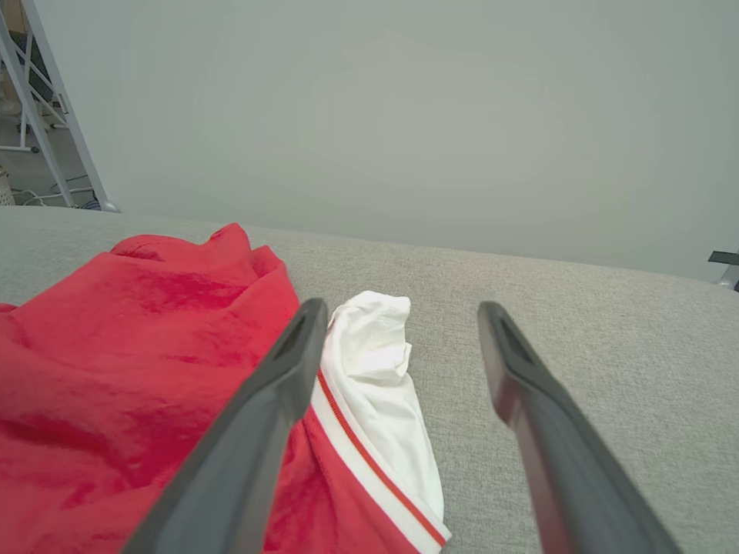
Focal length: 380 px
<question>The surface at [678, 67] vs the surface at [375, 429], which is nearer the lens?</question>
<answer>surface at [375, 429]</answer>
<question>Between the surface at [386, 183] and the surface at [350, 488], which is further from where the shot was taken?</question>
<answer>surface at [386, 183]</answer>
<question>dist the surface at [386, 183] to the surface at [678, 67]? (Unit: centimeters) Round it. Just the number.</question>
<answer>43</answer>
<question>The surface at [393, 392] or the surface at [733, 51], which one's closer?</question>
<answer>surface at [393, 392]</answer>
